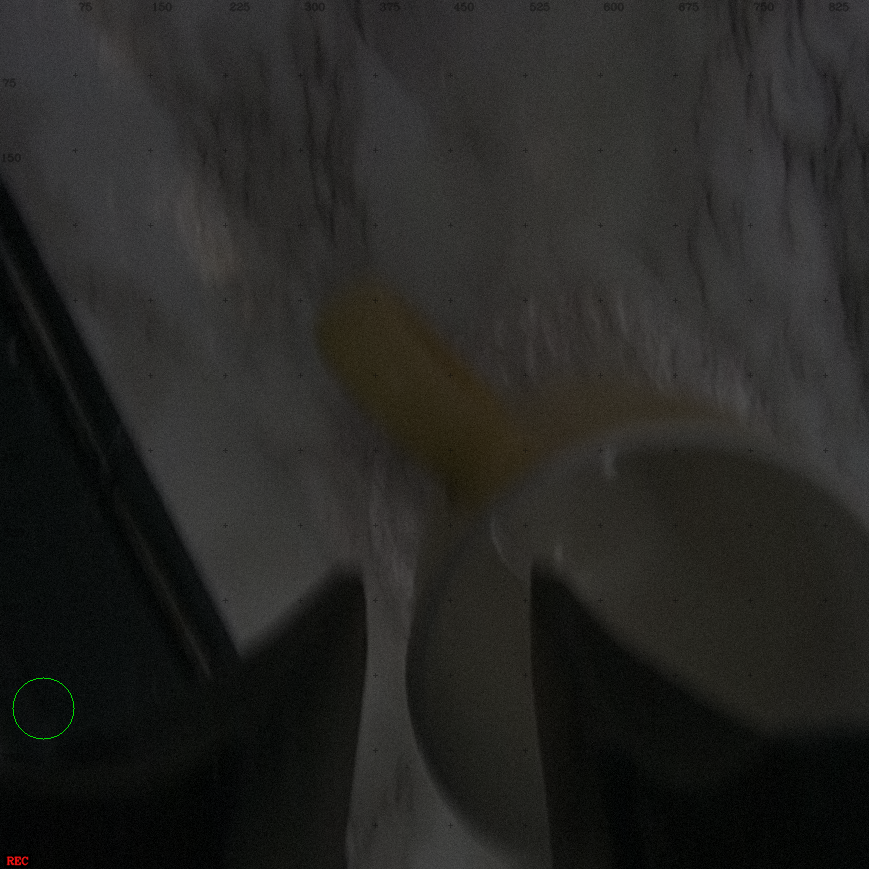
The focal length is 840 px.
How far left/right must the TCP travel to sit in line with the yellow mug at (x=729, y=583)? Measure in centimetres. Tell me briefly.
Close to 6.1 cm right.
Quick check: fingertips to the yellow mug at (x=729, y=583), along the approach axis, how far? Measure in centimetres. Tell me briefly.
Roughly 2.1 cm.
